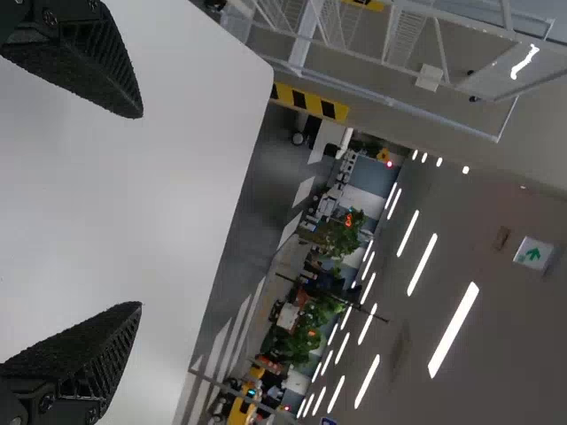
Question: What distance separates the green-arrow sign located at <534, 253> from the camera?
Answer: Roughly 2.78 m.

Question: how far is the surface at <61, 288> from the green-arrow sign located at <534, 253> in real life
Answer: Roughly 3.35 m.

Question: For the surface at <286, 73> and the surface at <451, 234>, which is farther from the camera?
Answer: The surface at <451, 234>.

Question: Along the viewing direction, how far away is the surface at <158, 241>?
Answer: Roughly 0.42 m.

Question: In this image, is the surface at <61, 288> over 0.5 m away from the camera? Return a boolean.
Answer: False

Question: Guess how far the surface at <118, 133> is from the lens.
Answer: Roughly 0.28 m.

